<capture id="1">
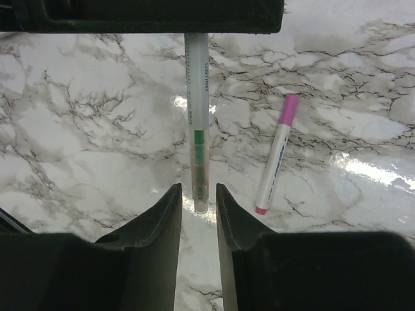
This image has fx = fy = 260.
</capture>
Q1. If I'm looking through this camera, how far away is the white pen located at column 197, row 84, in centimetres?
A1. 11.2 cm.

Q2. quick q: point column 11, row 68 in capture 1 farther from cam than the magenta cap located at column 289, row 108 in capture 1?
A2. Yes.

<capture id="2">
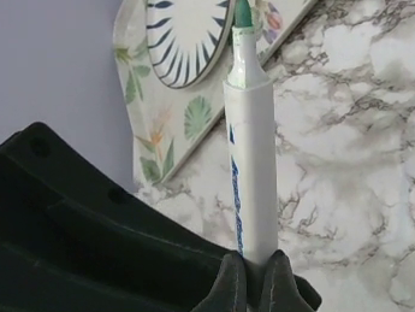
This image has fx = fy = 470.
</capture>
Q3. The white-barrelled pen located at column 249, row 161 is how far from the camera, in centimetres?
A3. 12.4 cm.

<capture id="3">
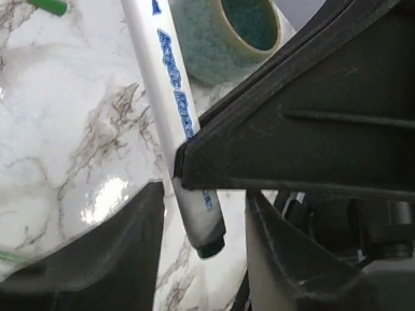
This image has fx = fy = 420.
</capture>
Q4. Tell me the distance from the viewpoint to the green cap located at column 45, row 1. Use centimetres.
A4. 35.4 cm.

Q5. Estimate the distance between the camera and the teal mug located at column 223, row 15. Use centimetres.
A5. 37.9 cm.

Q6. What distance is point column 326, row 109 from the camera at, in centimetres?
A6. 12.7 cm.

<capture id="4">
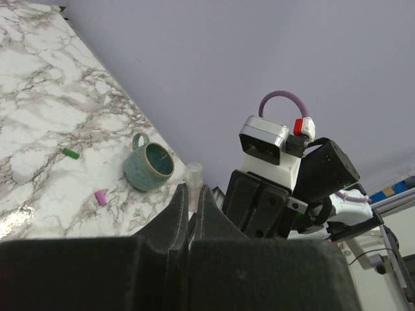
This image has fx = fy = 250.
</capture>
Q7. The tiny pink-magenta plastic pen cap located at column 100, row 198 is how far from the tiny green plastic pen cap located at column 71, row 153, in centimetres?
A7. 10.9 cm.

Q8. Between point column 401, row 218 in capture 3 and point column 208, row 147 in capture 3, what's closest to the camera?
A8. Point column 208, row 147 in capture 3.

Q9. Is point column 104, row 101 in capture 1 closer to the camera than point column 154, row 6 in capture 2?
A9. Yes.

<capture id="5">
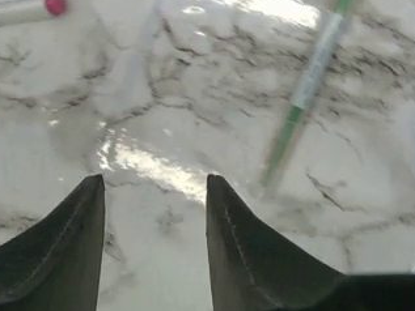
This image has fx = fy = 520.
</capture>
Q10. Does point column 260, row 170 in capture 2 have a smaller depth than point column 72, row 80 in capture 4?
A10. Yes.

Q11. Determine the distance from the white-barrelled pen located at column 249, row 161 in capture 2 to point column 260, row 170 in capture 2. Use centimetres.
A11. 0.5 cm.

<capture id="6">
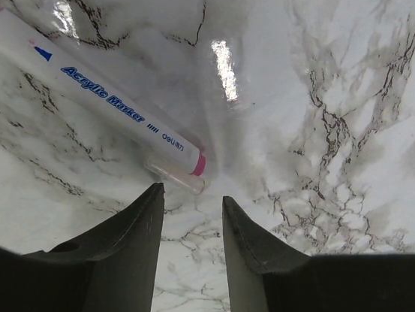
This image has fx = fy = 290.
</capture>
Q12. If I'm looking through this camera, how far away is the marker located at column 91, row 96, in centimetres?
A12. 10.0 cm.

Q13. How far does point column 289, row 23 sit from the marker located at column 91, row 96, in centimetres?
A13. 7.4 cm.

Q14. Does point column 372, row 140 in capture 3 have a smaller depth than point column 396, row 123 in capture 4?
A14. Yes.

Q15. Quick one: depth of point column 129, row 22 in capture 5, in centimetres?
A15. 28.2 cm.

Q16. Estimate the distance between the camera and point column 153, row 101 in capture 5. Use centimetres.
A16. 28.5 cm.

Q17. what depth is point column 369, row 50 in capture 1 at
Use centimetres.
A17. 23.9 cm.

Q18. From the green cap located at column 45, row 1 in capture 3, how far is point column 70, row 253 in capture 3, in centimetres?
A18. 32.2 cm.

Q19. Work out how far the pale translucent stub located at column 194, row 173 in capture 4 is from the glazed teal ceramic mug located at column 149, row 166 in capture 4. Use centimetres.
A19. 42.8 cm.

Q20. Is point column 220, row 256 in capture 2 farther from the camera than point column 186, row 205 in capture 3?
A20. Yes.

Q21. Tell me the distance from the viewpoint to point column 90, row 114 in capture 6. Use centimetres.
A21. 11.7 cm.

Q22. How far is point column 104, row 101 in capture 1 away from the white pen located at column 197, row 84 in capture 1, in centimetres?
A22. 26.1 cm.

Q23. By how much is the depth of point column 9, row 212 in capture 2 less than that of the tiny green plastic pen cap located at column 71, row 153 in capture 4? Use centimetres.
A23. 33.8 cm.

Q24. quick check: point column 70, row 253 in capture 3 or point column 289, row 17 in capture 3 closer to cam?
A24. Point column 70, row 253 in capture 3.

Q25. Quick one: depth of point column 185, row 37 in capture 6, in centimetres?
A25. 10.2 cm.

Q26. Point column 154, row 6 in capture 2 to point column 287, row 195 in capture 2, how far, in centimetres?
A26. 35.7 cm.

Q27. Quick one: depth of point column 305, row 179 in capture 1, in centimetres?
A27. 25.1 cm.

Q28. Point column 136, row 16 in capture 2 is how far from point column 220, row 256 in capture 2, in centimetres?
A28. 66.0 cm.

